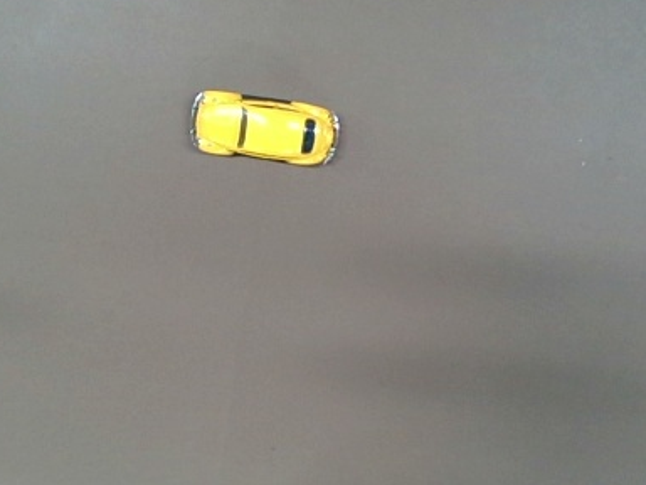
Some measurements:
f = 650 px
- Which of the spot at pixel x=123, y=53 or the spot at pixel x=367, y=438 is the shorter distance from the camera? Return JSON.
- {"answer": "spot at pixel x=123, y=53"}
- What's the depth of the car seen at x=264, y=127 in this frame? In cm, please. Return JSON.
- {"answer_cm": 48}
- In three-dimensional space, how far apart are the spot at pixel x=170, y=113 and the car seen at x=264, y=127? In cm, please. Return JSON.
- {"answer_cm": 8}
